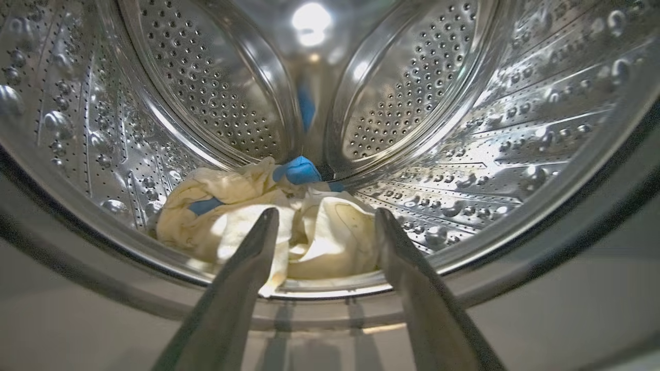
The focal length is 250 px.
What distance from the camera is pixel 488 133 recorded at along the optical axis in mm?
276

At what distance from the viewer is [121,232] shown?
0.522ft

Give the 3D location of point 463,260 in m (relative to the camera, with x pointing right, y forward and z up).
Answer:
(0.079, 0.148, -0.048)

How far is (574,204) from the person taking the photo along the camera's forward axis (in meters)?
0.116

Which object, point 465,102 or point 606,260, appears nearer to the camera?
point 606,260

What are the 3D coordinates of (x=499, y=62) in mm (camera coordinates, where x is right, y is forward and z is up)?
(196, 282, 136)

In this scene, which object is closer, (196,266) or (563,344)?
(563,344)

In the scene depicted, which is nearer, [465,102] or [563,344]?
[563,344]

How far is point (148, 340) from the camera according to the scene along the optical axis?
0.130 metres

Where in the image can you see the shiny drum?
(515,129)

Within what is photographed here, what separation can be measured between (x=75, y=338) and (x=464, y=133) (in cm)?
37.0

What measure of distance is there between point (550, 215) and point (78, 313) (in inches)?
9.45

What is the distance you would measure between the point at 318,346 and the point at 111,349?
10.6 centimetres

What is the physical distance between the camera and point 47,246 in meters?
0.124

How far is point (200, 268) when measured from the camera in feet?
0.553

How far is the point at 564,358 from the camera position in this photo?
0.099m

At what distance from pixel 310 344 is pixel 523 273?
0.124m

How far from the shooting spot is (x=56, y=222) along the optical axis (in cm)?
13.3
